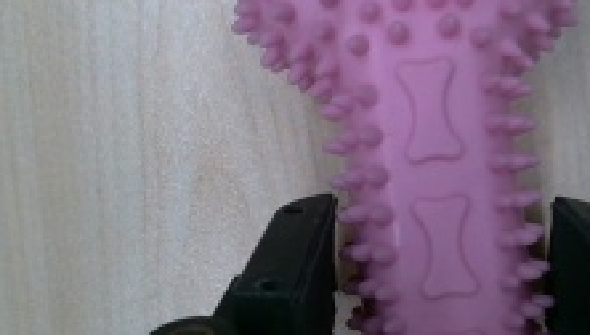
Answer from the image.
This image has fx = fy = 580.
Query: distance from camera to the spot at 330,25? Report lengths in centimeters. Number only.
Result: 7.7
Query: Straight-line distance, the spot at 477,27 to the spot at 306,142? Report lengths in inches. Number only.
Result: 2.0
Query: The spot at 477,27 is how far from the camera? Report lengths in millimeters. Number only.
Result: 72
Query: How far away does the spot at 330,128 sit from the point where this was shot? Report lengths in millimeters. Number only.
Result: 116
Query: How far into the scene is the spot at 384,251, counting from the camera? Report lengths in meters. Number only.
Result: 0.074
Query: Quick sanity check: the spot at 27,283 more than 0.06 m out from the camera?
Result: yep
